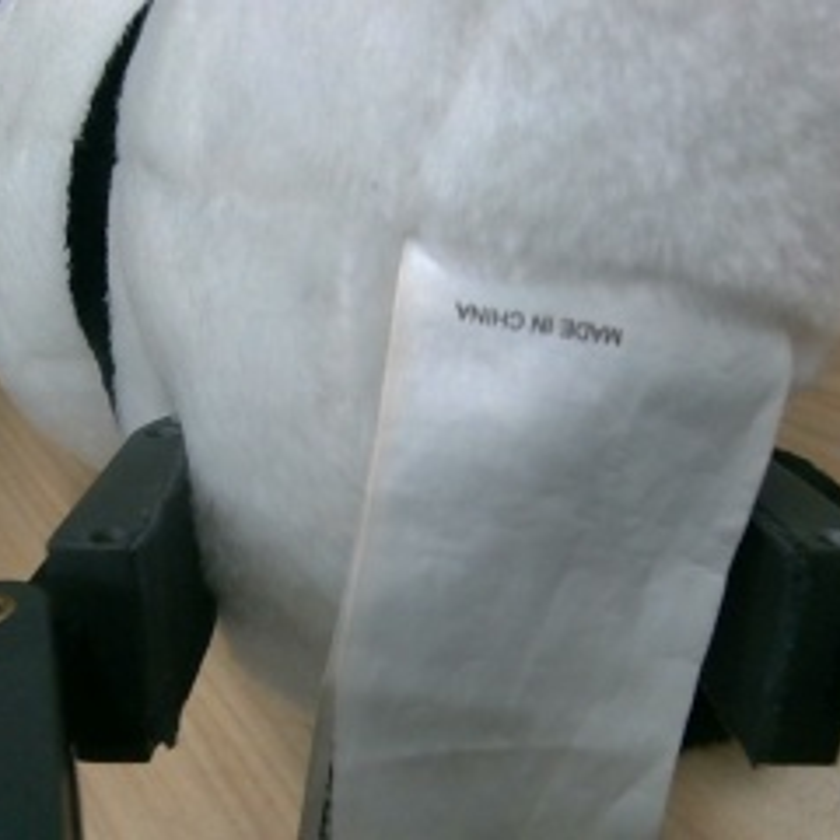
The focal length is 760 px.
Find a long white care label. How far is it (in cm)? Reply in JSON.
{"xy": [586, 393], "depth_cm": 6.1}
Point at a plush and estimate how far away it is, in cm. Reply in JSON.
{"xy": [323, 208], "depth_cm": 8.1}
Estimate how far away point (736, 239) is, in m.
0.058
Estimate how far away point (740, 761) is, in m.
0.137
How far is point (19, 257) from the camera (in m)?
0.135
